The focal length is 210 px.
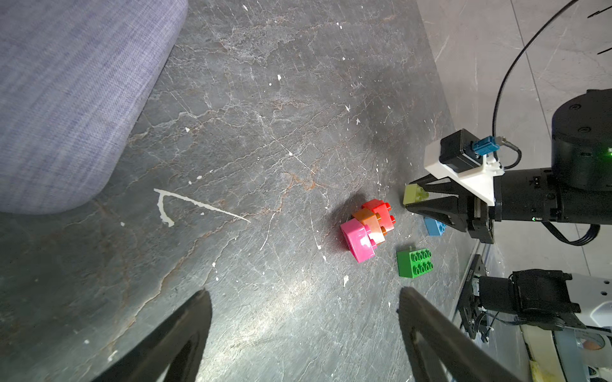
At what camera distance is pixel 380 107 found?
0.356 m

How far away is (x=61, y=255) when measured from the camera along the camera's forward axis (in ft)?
0.356

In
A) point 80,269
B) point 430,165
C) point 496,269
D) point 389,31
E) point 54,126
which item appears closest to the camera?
point 54,126

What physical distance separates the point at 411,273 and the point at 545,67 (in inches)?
25.09

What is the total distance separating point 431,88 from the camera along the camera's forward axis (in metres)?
0.561

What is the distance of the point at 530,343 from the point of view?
0.679m

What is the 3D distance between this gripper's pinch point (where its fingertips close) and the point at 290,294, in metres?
0.102

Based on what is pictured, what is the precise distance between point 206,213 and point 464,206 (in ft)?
0.971

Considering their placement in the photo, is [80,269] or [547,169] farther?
[547,169]

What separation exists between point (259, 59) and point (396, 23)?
0.427m

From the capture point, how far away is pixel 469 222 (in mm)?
269

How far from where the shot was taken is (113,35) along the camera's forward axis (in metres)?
0.107

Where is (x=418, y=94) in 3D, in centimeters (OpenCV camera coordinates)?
(25.8, -18.8, 48.8)

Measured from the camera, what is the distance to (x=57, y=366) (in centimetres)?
10.2

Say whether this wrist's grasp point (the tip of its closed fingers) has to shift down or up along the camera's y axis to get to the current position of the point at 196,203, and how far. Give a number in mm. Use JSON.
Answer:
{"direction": "up", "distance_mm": 36}

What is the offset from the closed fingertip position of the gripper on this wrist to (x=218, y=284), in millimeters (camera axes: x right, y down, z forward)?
(-62, 18, 58)

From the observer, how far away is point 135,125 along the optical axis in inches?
5.43

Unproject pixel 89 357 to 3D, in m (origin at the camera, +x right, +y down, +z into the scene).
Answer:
(-0.109, 0.083, 0.109)

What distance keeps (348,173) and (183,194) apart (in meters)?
0.186

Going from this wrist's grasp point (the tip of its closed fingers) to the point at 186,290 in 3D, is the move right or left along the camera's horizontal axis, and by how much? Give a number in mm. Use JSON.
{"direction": "left", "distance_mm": 77}

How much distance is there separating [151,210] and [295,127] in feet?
0.475

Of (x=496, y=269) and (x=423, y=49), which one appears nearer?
(x=423, y=49)

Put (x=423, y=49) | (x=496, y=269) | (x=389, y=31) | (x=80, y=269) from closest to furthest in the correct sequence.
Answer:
1. (x=80, y=269)
2. (x=389, y=31)
3. (x=423, y=49)
4. (x=496, y=269)

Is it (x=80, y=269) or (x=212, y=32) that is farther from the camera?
(x=212, y=32)

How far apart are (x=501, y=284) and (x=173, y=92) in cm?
62.4

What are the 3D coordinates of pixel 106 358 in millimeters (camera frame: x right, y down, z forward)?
(-104, 87, 112)

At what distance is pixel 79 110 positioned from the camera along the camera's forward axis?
0.313 feet
